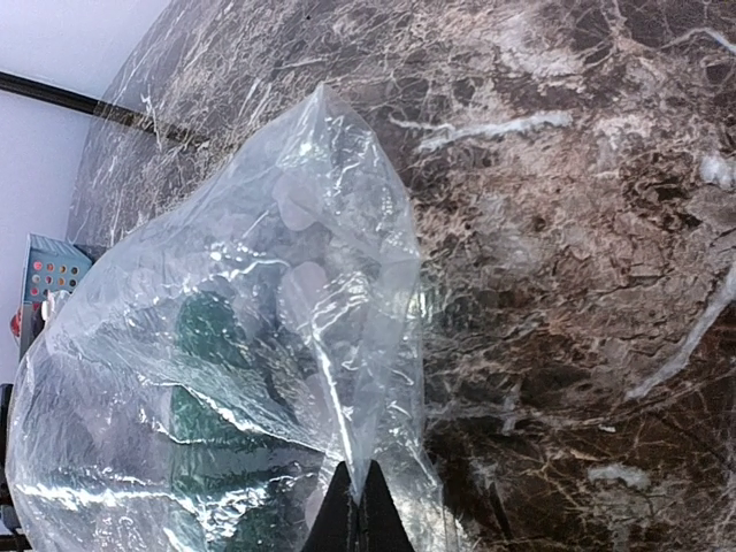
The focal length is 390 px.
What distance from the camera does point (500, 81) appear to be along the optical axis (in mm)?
100

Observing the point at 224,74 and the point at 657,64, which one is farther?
the point at 224,74

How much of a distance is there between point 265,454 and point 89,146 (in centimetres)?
74.6

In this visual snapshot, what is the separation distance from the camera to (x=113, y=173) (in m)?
0.39

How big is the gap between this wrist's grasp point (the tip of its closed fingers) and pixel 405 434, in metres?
0.02

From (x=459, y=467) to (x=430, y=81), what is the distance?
116 millimetres

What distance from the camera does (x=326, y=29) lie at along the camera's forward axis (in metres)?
0.16

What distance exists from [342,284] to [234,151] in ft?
0.37

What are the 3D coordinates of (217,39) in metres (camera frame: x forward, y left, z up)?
(0.243, 0.103, 0.175)

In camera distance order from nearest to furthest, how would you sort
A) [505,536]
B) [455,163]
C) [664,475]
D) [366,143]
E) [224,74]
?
[664,475] < [505,536] < [455,163] < [366,143] < [224,74]

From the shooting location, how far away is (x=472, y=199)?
10.3 cm

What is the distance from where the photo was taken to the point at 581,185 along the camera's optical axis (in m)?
0.08

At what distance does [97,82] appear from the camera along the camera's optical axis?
2.062 feet

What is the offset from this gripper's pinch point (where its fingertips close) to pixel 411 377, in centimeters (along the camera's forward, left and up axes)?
(1.5, -1.5, 2.3)

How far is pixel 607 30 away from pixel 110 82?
34.41 inches

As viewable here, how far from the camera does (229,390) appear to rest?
14.7 cm

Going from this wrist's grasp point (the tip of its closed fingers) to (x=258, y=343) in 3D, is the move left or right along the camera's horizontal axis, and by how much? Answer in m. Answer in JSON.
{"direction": "left", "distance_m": 0.038}

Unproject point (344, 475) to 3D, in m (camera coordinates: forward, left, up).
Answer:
(0.082, 0.003, -0.045)

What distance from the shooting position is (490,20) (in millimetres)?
103

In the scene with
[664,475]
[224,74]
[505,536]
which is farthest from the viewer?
[224,74]

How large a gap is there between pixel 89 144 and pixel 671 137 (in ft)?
2.74

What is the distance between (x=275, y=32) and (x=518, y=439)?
0.723ft

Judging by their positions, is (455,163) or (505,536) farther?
(455,163)

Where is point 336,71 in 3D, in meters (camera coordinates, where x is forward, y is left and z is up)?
(0.147, 0.009, 0.084)

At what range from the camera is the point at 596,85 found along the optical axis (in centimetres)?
8.1

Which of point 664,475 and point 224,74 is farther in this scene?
point 224,74

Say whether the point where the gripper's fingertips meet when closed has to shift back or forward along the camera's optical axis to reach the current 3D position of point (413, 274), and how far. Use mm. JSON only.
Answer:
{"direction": "forward", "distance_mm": 18}
